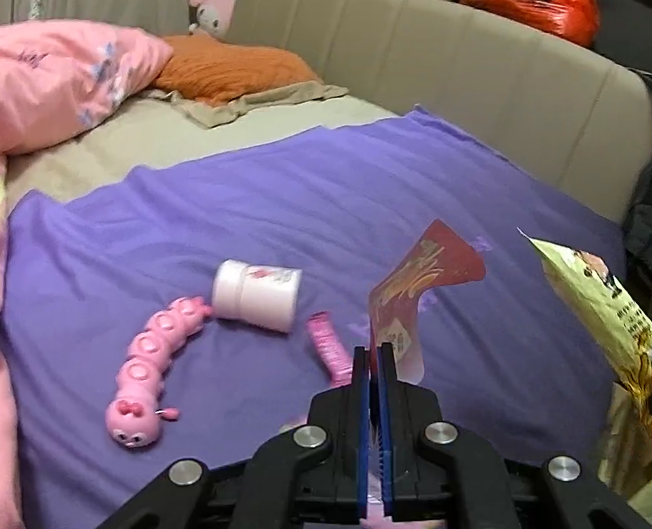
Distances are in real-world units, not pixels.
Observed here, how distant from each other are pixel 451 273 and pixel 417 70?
941 mm

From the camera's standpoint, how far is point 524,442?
0.257 m

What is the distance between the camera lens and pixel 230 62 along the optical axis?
2.652ft

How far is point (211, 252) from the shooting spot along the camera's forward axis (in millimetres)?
387

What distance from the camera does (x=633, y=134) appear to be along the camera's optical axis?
2.009ft

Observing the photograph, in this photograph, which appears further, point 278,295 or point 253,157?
point 253,157

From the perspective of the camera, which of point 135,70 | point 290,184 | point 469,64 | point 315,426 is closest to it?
point 315,426

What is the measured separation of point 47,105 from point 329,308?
53.1cm

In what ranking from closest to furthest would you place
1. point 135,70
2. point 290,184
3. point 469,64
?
point 290,184 < point 135,70 < point 469,64

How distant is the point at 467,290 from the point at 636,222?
0.502 m

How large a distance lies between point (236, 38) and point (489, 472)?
1.559 meters

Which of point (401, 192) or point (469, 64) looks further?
point (469, 64)

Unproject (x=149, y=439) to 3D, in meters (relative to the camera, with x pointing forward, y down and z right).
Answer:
(0.218, 0.112, -0.117)

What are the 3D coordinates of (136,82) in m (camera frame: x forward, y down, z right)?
(0.701, -0.381, -0.411)

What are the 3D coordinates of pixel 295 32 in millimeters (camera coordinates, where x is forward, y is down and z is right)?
(1105, -743, -114)

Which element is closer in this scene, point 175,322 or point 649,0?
point 175,322

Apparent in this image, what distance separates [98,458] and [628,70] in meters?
1.057

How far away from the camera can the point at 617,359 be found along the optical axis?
5.78 inches

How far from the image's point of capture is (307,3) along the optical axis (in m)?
1.049

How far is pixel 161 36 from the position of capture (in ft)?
5.672

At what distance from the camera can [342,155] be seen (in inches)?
25.58

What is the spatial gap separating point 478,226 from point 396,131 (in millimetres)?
384

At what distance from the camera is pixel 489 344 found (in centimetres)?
33.8
